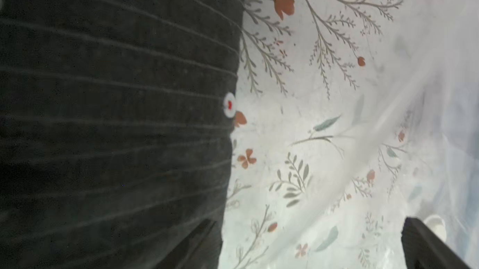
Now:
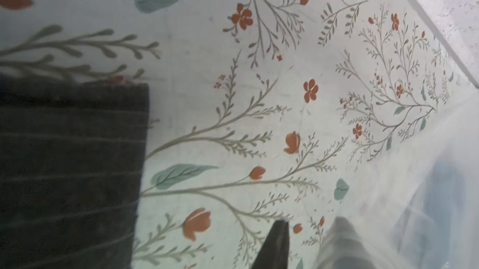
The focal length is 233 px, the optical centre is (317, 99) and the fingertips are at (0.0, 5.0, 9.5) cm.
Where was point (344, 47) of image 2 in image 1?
out of view
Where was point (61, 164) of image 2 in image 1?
out of view
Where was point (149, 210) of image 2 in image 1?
out of view
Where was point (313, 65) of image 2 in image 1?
out of view
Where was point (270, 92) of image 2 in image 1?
out of view
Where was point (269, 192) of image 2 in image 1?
[339, 10]
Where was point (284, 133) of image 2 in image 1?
out of view
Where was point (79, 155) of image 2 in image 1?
out of view
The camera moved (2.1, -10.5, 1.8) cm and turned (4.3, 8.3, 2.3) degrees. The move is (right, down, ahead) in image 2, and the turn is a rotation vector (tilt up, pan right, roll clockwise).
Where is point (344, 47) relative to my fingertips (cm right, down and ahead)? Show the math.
Match in image 1: out of view, so can't triangulate
Depth by eye ≈ 19.5 cm
Right of the camera ≈ 2.3 cm
Down from the camera ≈ -4.1 cm
From the fingertips = (right, down, depth) - fingertips = (2.3, -4.1, 19.5) - (0.0, 5.0, 9.5) = (2.3, -9.1, 10.0) cm
Would closing now pinch that exact spot? no
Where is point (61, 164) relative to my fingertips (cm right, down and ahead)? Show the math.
Match in image 1: out of view, so can't triangulate
Depth by eye ≈ 8.5 cm
Right of the camera = (x - centre x) · depth / focal length = (61 - 317) · 8.5 / 233 = -9.3 cm
Down from the camera = (y - centre y) · depth / focal length = (164 - 99) · 8.5 / 233 = 2.4 cm
From the fingertips = (right, down, depth) - fingertips = (-9.3, 2.4, 8.5) - (0.0, 5.0, 9.5) = (-9.3, -2.6, -1.0) cm
Would closing now pinch that exact spot? no
